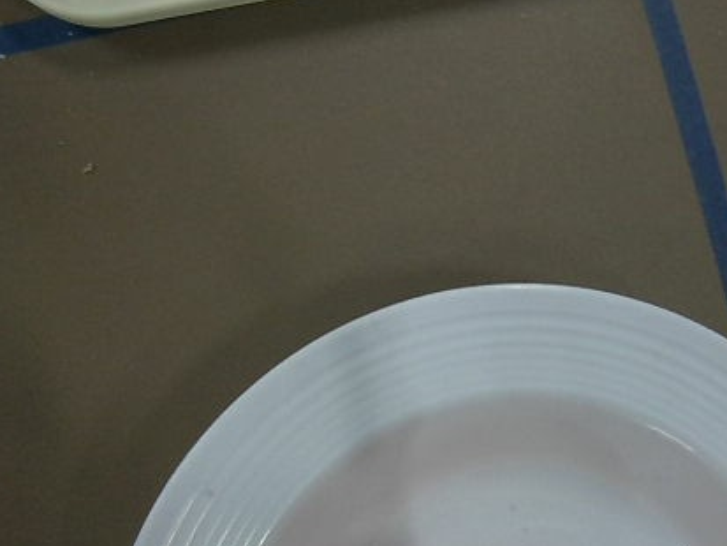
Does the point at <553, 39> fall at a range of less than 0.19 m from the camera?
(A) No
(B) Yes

A

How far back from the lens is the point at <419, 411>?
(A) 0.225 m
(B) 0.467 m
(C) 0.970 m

A

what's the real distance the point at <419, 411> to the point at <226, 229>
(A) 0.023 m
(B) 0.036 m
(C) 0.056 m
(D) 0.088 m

D

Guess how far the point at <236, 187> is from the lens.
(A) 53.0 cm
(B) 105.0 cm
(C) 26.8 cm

C

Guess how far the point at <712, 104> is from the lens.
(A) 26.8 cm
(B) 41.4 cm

A

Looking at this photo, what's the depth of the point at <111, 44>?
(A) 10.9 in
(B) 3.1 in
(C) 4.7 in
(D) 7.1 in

A

